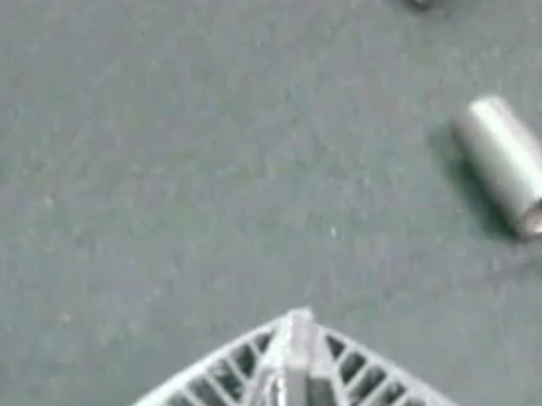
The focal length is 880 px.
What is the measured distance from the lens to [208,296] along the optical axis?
0.696 ft

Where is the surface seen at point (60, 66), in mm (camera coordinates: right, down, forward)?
(-61, -40, 267)

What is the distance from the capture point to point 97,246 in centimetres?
22.8

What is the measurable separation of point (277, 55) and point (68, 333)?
95 millimetres

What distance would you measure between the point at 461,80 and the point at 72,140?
0.353 feet

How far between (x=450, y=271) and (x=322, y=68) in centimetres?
7.3

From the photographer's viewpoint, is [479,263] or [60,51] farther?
[60,51]

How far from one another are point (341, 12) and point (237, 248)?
0.263ft

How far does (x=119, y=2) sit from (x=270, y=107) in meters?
0.07

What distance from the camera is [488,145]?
0.666 ft

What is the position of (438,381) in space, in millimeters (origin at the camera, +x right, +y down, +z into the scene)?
(36, 39, 186)

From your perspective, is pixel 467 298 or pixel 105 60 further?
pixel 105 60

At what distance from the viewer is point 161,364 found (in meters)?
0.20

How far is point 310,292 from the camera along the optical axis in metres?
0.21

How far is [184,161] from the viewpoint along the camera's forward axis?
23.7 centimetres

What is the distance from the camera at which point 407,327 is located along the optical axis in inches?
7.67

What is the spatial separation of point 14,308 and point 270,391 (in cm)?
12.6

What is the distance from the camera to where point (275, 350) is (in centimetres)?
11.8

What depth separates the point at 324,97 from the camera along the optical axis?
0.778 feet

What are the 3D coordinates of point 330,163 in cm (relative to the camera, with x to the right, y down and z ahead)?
(1.5, -1.0, 22.5)
